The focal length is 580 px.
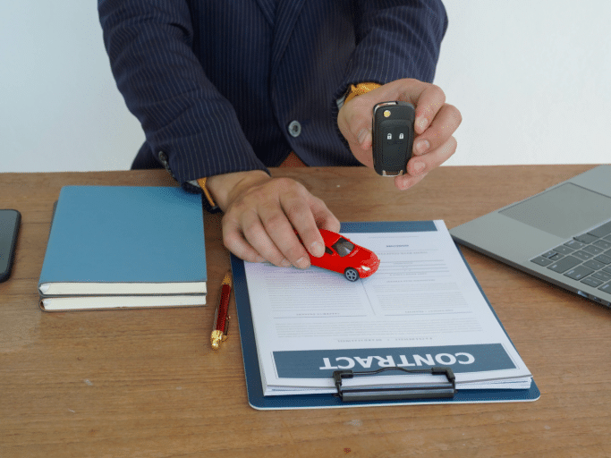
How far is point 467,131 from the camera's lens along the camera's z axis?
2.31 meters

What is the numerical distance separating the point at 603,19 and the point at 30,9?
6.45ft

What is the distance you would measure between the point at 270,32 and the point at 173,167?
0.44 metres

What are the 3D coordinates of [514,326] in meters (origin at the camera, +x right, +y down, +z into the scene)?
(0.24, 0.11, 0.66)

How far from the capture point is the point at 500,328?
641mm

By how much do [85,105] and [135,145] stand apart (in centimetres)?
21

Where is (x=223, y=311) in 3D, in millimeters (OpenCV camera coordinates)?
(-91, 91, 647)

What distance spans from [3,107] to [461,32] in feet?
5.21

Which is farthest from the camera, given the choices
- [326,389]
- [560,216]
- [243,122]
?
[243,122]

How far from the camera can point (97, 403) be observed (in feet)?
1.74

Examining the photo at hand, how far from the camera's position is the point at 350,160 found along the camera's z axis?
1.28 meters

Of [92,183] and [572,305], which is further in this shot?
[92,183]

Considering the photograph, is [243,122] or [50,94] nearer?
[243,122]

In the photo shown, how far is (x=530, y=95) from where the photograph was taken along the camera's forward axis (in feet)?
7.39

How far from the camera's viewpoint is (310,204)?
789mm

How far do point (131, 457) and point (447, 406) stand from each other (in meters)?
0.28

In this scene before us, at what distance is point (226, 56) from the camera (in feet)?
3.91

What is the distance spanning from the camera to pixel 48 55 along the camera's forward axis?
6.12ft

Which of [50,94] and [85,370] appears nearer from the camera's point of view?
[85,370]

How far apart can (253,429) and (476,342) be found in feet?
0.83

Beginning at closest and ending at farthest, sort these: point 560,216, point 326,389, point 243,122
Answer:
point 326,389 → point 560,216 → point 243,122

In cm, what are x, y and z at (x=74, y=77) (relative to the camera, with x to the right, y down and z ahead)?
(-76, -50, 192)

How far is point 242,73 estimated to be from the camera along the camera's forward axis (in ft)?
3.95
